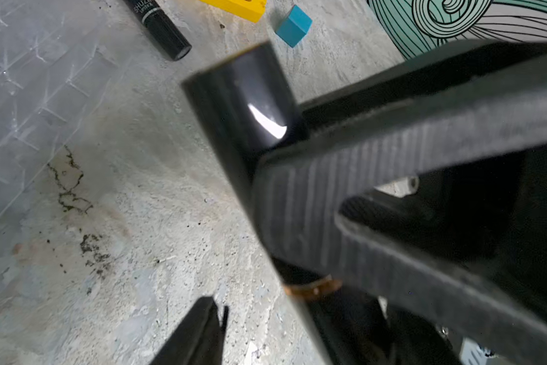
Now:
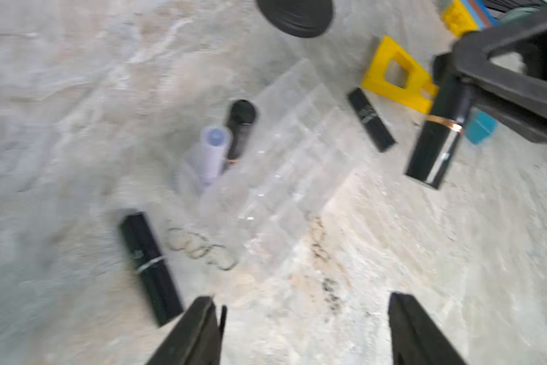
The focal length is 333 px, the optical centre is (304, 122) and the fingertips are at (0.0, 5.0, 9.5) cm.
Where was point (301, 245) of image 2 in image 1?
[37, 199]
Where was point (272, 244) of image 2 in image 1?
out of view
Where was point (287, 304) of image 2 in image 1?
[11, 290]
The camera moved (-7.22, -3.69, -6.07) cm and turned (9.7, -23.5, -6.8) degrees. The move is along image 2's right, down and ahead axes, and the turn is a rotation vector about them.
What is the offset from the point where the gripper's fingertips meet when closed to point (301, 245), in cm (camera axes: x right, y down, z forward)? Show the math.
In image 1: (37, 199)
Lens distortion: small
Corrected for the turn = (37, 199) rotated by (-9.7, 23.5, 6.8) degrees = (199, 219)
Shift in x = 199 - 301 = -102 px
Pixels from centre = 199 - 304 = -105 px
Depth = (focal length * move right - pixels from centre * move ahead) / shift = (333 * (-7.22) - (-105) * (-6.07)) / (-102) = (-2404.26 - 637.35) / (-102) = -3041.61 / (-102) = 29.8 cm
Right of the camera ≈ -0.3 cm
Down from the camera ≈ 10.2 cm
Offset = (right, down, depth) - fingertips = (-0.3, 10.2, 29.8) - (0.0, 5.0, 9.5) = (-0.3, 5.2, 20.3) cm
Is that point where the fingertips would close? no
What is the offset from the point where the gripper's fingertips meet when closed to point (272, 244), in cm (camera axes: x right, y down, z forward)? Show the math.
In image 1: out of view, so can't triangulate
Depth ≈ 28.7 cm
Right of the camera ≈ -2.8 cm
Down from the camera ≈ 9.8 cm
Offset = (right, down, depth) - fingertips = (-2.8, 9.8, 28.7) - (0.0, 5.0, 9.5) = (-2.8, 4.8, 19.2) cm
Is that point where the fingertips would close? no
